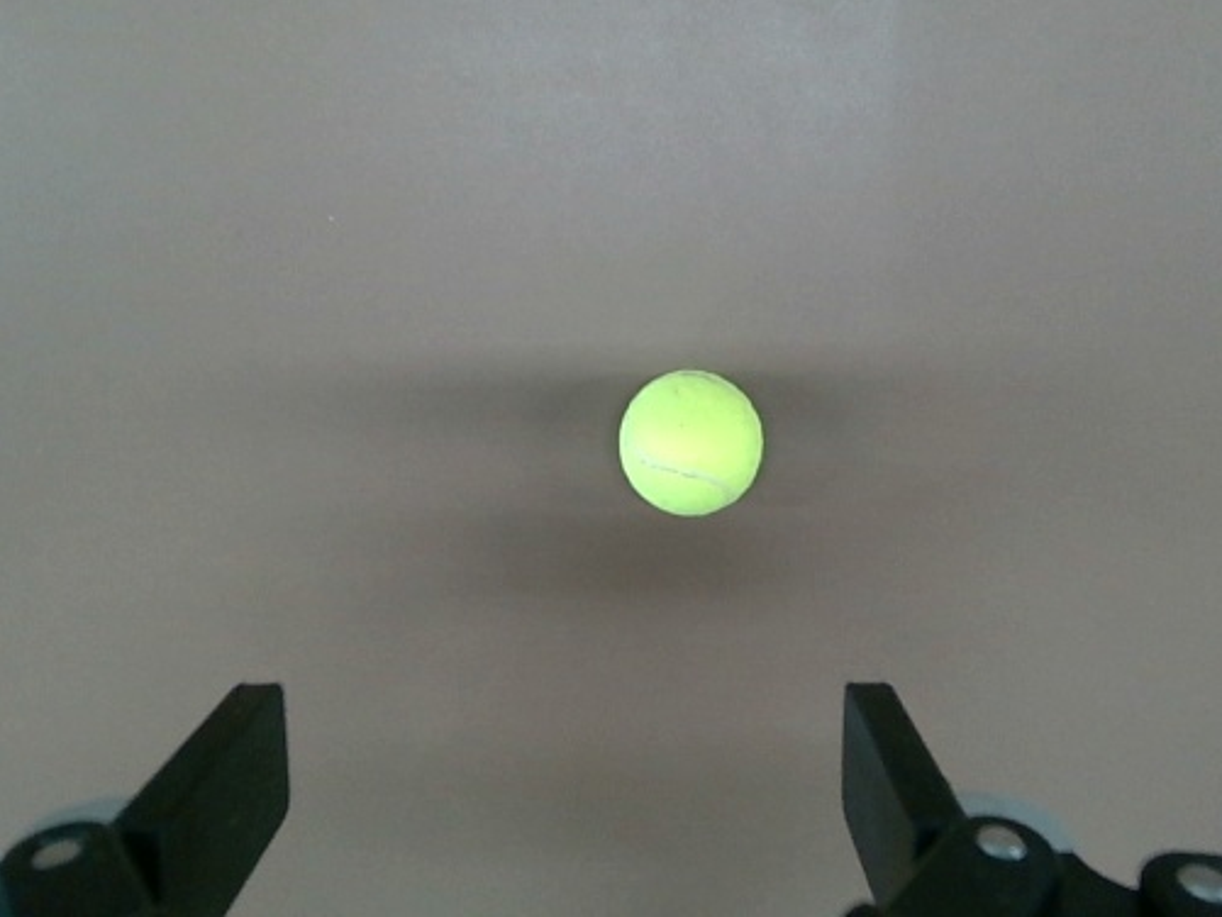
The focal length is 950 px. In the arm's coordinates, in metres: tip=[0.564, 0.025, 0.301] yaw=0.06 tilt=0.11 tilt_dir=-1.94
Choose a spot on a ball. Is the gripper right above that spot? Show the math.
Ball: pixel (691, 442)
Spot straight below the gripper: (633, 356)
Error right in the image ≈ 0.027 m
Error up in the image ≈ -0.028 m
Image right, in the arm's axes = (cos(yaw), sin(yaw)) = (cos(0.06), sin(0.06)) = (0.998, 0.060)
Image up, in the arm's axes = (-sin(yaw), cos(yaw)) = (-0.060, 0.998)
Move = error right * image right + error up * image up = 0.027 * (0.998, 0.060) + (-0.028) * (-0.060, 0.998) = (0.029, -0.026) m
Goal = tip + move = (0.564, 0.025) + (0.029, -0.026) = (0.593, -0.001) m
Distance to move = sqrt(0.029^2 + (-0.026)^2) = 0.039 m
Lined up (within 0.02 m)? 0.039 >= 0.02, so no
